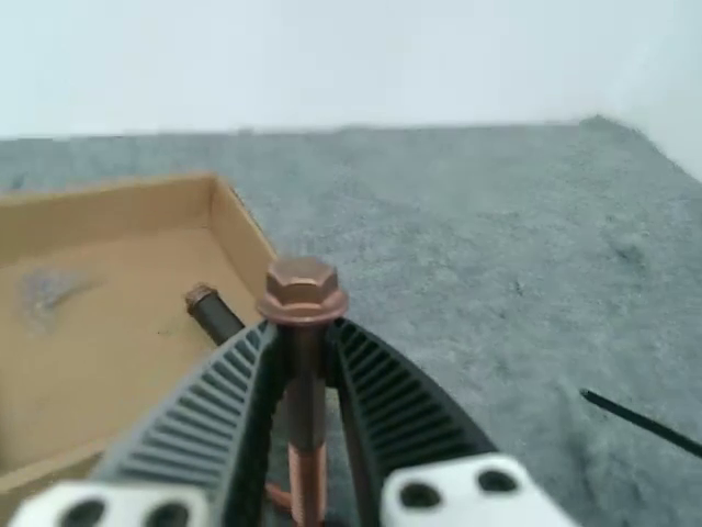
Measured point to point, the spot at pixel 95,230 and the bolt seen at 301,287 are 23 centimeters apart.
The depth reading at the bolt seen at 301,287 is 11 centimeters.
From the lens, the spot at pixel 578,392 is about 29 centimeters away.
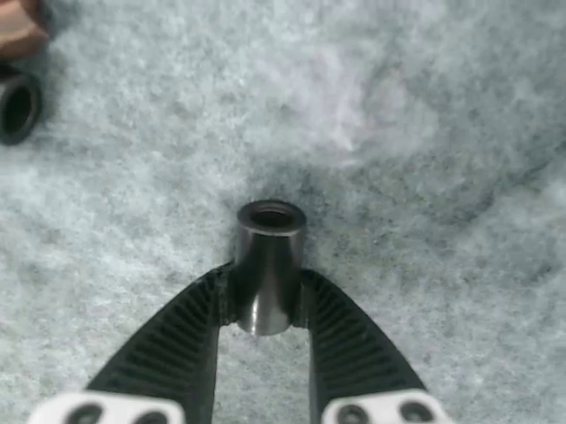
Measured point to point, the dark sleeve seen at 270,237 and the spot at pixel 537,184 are 7 centimeters apart.
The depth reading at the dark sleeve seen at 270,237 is 10 centimeters.
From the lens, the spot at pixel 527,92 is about 10 centimeters away.
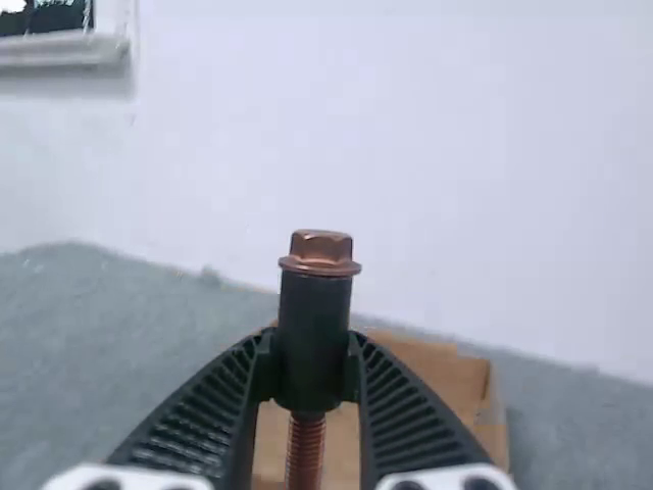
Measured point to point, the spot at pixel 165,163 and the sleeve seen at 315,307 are 47 centimeters apart.
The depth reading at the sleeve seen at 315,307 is 11 centimeters.
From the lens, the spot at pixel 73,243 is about 63 centimeters away.
